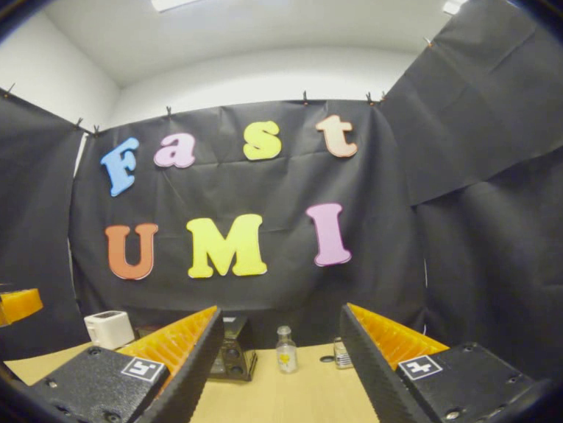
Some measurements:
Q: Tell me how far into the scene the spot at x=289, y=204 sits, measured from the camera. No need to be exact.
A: Estimated at 1048 millimetres.
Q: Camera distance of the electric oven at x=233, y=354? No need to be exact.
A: Around 518 millimetres.
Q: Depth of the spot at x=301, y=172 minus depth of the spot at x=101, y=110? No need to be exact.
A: -426 millimetres, approximately.
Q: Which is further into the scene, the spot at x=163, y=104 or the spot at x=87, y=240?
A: The spot at x=163, y=104 is the farther one.
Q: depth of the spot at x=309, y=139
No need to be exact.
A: Roughly 1141 millimetres.
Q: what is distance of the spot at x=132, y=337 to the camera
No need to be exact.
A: Estimated at 786 millimetres.
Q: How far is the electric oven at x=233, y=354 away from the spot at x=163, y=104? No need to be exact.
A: ~2032 millimetres
